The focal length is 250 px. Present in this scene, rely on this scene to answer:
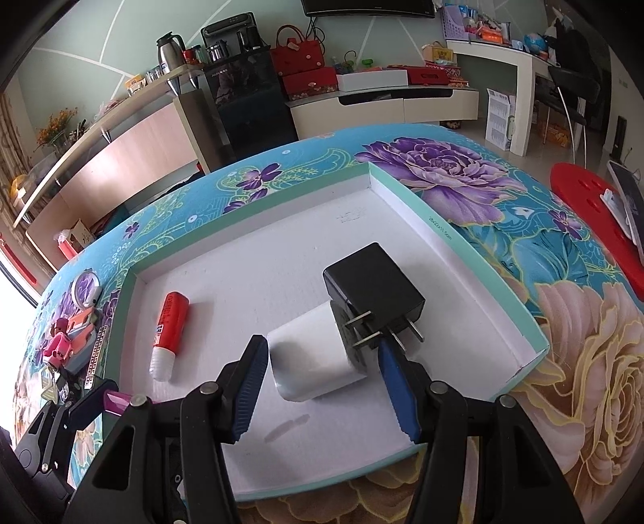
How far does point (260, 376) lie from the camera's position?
0.332 ft

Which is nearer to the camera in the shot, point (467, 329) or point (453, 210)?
point (467, 329)

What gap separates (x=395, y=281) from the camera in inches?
5.47

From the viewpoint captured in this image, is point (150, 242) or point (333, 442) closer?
point (333, 442)

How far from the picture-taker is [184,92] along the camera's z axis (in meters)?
1.015

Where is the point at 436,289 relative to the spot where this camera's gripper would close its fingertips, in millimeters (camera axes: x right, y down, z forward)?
(80, -28, 30)

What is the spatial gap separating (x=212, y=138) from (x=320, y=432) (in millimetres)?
1347

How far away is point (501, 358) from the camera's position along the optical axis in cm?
11.7

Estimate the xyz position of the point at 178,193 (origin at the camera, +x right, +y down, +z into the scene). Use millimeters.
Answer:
(-249, -146, 361)

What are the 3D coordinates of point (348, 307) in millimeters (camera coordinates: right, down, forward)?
(16, 17, 139)

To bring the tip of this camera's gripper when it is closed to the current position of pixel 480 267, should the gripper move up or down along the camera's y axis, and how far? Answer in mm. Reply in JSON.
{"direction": "up", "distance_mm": 43}

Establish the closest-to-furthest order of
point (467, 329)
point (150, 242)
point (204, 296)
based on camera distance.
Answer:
1. point (467, 329)
2. point (204, 296)
3. point (150, 242)

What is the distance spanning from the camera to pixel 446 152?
0.278 metres

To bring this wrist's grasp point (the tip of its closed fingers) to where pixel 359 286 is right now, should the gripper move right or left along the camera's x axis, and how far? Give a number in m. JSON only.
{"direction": "right", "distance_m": 0.021}

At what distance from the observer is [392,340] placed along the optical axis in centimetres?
10.8

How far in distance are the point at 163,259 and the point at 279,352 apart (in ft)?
0.662

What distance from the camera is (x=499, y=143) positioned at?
3.699 ft

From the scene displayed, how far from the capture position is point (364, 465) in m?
0.101

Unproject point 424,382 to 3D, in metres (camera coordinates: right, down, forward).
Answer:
(0.038, 0.039, 0.079)

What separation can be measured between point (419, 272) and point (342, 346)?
10.0cm

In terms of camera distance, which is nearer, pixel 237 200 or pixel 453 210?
pixel 453 210

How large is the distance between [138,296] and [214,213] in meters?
0.143

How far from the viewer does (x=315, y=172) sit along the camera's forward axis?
11.75 inches

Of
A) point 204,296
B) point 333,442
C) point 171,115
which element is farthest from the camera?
point 171,115

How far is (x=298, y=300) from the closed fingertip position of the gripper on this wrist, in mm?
56

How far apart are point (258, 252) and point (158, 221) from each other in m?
0.230

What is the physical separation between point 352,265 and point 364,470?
0.114 meters
